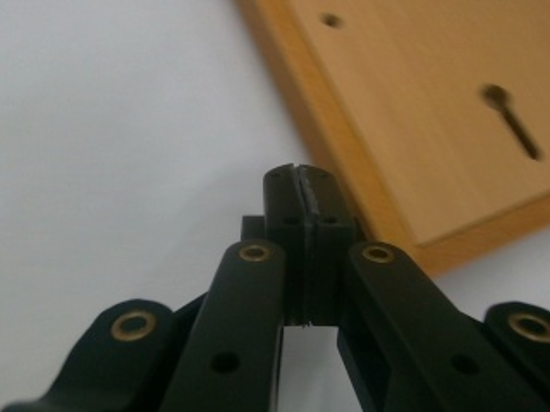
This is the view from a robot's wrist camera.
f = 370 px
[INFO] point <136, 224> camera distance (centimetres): 13.1
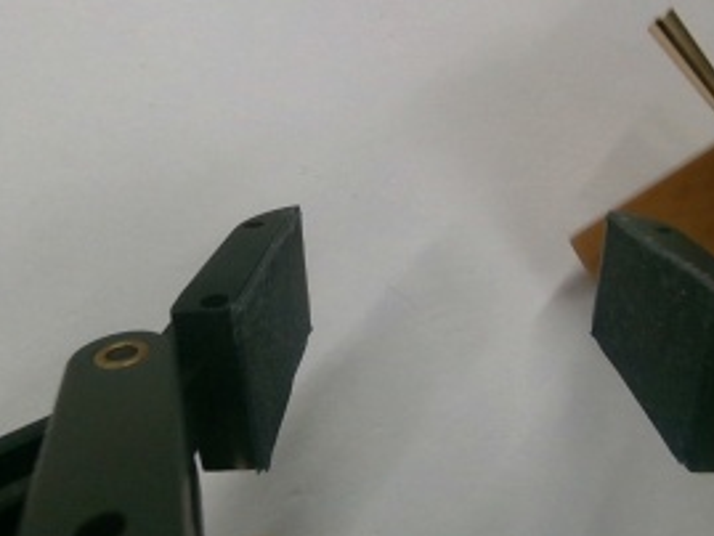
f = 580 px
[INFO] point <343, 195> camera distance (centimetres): 16.2
